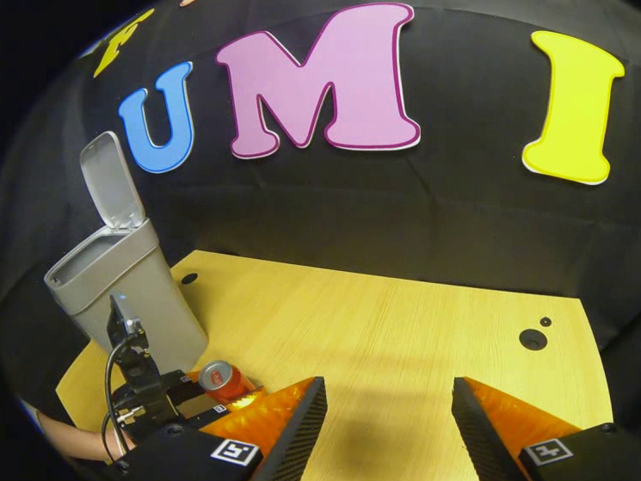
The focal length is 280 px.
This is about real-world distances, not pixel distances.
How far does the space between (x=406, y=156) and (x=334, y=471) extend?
53.5 cm

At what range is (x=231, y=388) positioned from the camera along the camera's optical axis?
281 millimetres

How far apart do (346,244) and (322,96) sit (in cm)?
33.8

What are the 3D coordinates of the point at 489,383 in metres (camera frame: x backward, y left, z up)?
(-0.311, -0.252, -0.248)

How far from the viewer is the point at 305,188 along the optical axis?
52.5 cm

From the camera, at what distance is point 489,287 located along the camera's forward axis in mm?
495

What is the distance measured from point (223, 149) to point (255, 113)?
12.3 centimetres

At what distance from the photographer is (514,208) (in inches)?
14.61

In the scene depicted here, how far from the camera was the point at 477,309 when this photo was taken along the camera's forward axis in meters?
0.46

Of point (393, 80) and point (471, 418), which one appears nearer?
point (471, 418)

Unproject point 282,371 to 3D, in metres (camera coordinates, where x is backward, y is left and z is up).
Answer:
(-0.413, 0.074, -0.243)

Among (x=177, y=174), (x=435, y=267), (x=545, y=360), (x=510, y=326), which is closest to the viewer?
(x=545, y=360)

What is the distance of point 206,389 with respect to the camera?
0.27m

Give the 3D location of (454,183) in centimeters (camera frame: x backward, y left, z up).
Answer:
(-39.8, -21.0, 11.0)

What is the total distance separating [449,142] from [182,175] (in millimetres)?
611

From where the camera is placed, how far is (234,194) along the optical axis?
61.2 centimetres

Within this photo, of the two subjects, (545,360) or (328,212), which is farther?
(328,212)

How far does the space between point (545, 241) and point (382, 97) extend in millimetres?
394

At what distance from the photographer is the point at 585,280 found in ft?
1.18

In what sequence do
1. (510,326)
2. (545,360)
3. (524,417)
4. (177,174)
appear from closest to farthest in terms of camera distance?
(524,417) < (545,360) < (510,326) < (177,174)

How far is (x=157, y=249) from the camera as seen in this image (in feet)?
1.31

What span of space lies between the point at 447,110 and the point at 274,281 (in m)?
0.55
